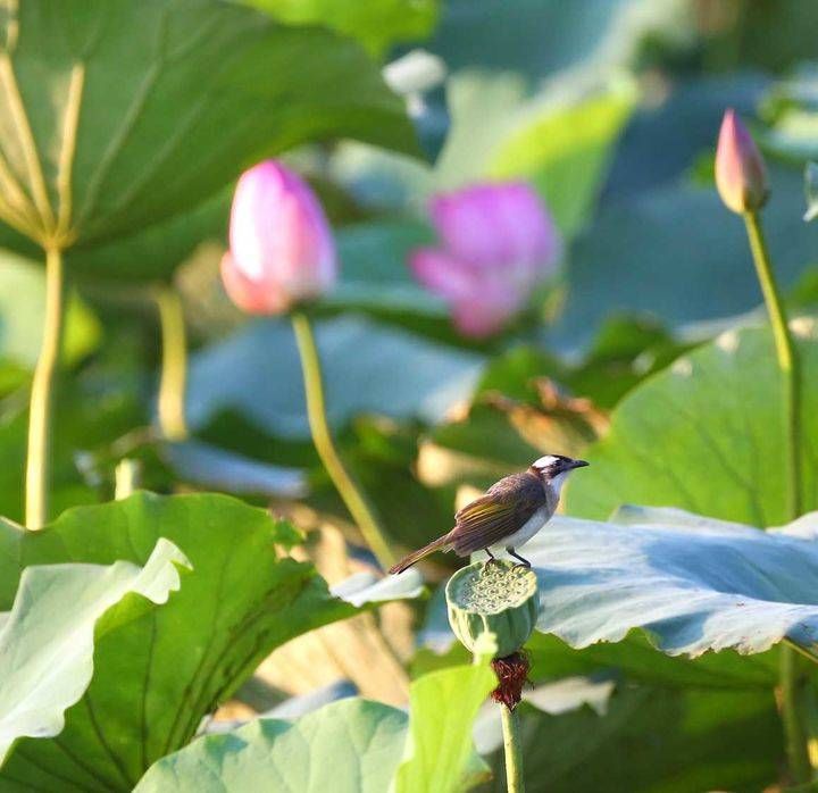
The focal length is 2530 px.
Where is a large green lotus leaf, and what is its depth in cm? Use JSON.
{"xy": [343, 745], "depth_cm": 231.8}
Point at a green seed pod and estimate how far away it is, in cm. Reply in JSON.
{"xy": [493, 604], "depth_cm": 209.7}
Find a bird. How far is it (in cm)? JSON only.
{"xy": [503, 514], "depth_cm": 232.7}
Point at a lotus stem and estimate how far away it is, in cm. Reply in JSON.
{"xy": [794, 483], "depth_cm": 273.6}
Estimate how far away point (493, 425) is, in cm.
346.8
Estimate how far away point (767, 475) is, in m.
2.926
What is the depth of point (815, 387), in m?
3.011
